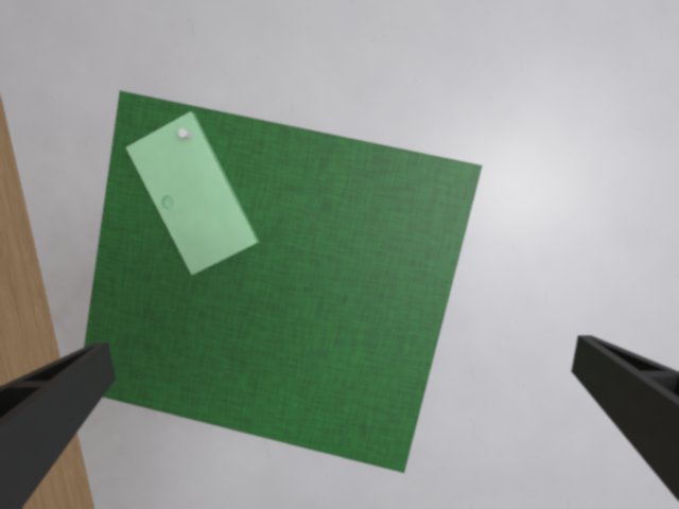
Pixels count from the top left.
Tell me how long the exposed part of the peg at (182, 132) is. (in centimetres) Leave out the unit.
1.4
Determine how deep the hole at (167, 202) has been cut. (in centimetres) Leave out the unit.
0.7
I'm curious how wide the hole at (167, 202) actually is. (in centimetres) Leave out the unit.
1.2
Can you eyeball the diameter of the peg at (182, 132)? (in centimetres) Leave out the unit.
0.7
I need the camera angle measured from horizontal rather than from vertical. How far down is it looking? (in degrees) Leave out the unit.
82
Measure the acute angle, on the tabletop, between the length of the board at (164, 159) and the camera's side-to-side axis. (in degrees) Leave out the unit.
64
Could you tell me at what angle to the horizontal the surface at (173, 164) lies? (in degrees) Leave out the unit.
0
